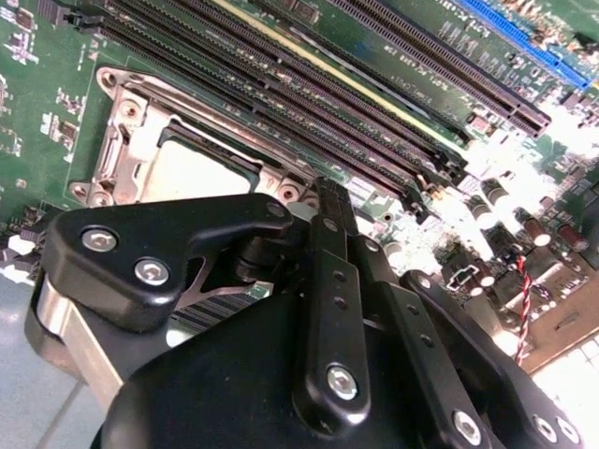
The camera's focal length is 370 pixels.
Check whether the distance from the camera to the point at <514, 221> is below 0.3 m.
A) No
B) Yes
B

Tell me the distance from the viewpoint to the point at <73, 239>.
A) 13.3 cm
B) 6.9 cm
B

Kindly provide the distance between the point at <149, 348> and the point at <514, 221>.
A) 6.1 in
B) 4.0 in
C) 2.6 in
A

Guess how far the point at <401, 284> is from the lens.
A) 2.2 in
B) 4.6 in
B

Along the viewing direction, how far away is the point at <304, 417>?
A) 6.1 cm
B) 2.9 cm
A

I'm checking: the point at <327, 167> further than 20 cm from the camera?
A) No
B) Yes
A

